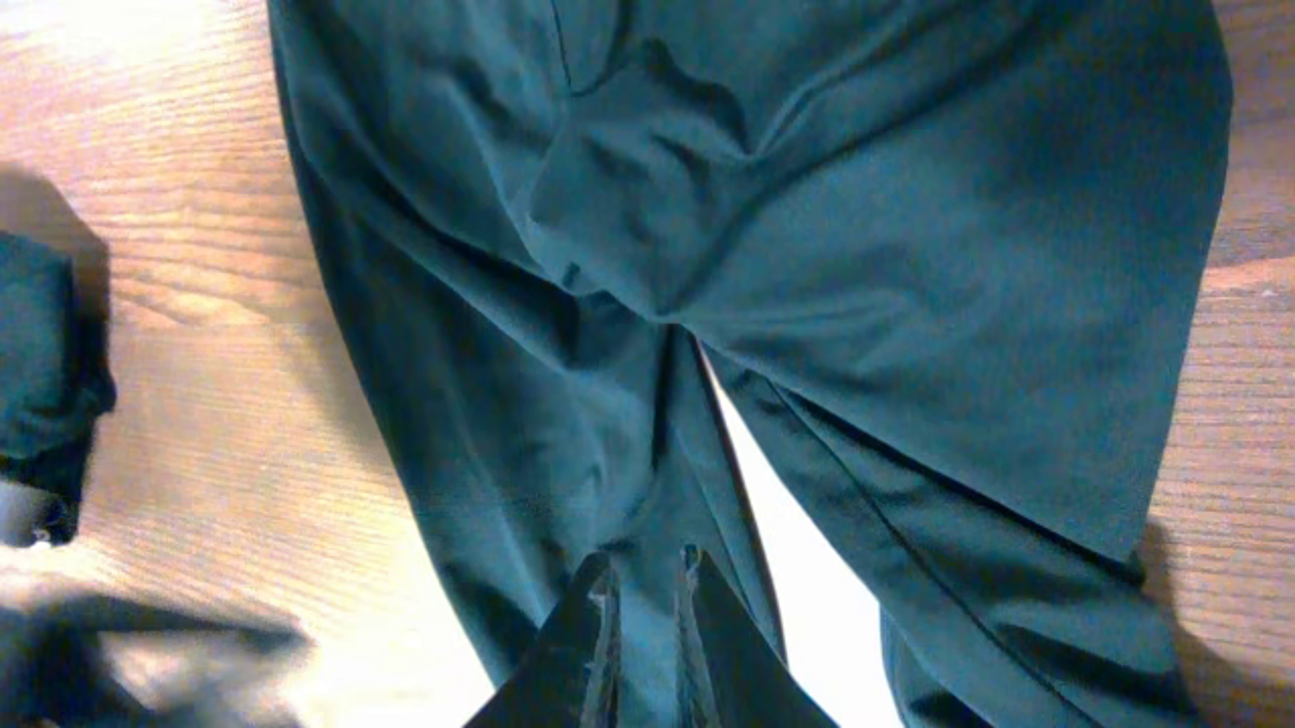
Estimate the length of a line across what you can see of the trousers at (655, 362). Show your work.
Actual size ~ 32.8 cm
Endpoints: (355, 362), (1180, 362)
Size in pixels = 1180 - 355 = 825 px
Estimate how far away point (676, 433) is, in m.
0.259
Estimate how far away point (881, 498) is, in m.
0.221
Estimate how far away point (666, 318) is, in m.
0.240
